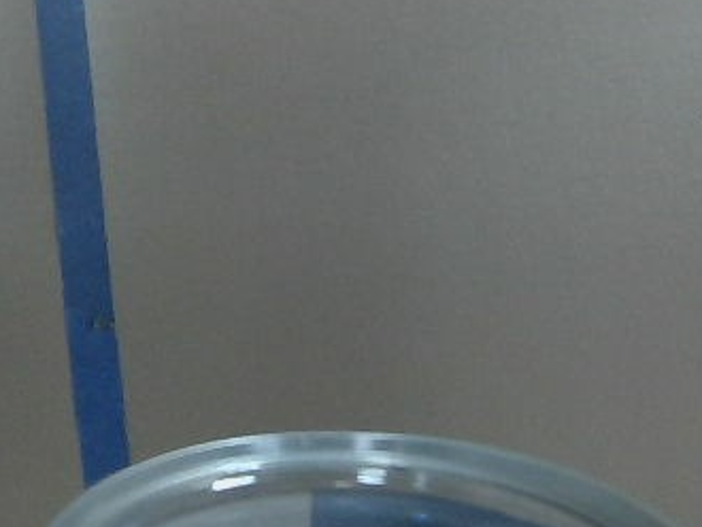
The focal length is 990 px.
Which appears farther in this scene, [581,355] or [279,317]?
[581,355]

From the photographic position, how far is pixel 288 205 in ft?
0.699

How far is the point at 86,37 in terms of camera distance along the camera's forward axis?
20.0cm

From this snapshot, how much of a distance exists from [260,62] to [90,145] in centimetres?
4.0

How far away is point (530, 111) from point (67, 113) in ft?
0.340

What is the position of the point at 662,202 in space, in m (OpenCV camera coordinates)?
(0.073, -0.014, 0.239)

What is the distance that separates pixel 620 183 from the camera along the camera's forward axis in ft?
0.772

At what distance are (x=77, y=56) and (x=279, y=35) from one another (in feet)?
0.142

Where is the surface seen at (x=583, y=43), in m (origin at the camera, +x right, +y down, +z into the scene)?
(0.053, -0.051, 0.232)

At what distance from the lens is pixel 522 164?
0.749 feet

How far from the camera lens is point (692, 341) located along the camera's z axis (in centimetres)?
24.2

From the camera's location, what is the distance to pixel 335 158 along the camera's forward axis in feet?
0.708

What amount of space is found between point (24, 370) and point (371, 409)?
0.075 m

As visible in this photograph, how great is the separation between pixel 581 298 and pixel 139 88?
111 mm

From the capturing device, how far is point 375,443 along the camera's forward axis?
8.52 inches

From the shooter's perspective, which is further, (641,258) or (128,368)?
(641,258)

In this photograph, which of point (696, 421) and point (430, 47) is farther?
point (696, 421)

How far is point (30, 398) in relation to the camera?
19.9cm

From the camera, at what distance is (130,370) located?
0.204 m

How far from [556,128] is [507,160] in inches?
0.56

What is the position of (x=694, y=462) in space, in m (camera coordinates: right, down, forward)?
(0.081, 0.047, 0.242)
